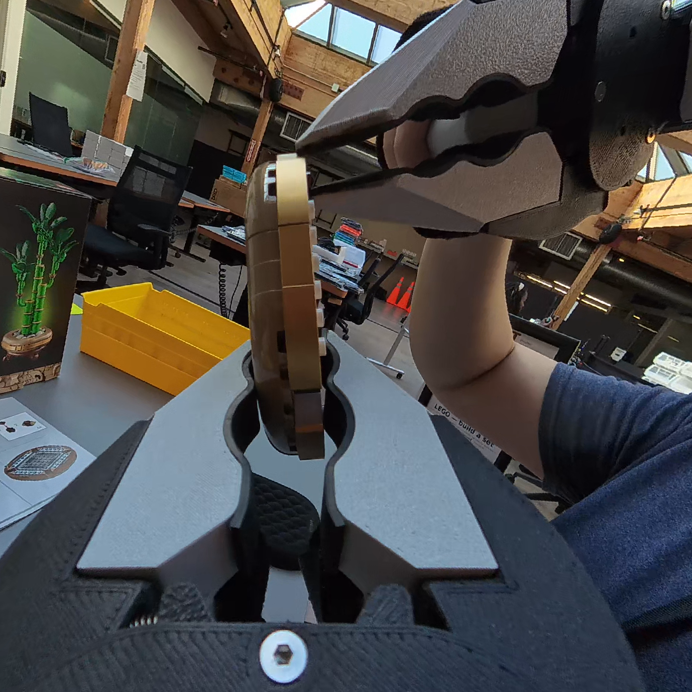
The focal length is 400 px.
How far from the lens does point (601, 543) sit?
11.82 inches

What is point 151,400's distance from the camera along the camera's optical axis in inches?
23.65

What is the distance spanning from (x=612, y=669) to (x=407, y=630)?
27mm

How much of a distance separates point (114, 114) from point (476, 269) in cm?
525.0

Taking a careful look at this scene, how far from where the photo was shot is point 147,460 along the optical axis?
0.253ft

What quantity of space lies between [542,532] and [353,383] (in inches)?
2.06

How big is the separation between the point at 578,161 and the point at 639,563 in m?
0.253

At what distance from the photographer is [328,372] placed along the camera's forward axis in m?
0.125

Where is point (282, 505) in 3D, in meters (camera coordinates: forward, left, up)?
(0.497, 0.086, -0.208)

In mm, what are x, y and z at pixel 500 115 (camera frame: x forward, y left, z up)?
(173, -57, 87)

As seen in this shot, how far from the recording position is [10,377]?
467 mm

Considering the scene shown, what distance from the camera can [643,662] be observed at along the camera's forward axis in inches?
9.37

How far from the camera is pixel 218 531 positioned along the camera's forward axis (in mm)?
65

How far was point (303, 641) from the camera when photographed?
0.049m

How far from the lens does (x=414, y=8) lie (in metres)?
3.991

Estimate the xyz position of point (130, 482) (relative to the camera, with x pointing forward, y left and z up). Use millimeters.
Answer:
(72, 42, -27)
